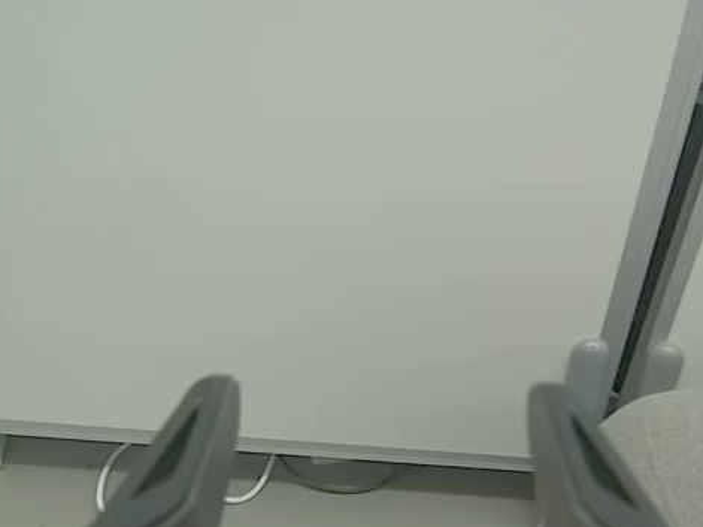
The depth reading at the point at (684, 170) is 67 cm.
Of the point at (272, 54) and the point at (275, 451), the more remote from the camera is the point at (275, 451).
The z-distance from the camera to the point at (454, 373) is 76 cm.
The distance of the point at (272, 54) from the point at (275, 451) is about 43 cm.
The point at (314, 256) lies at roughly 72 cm from the camera.
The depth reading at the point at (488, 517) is 82 cm.
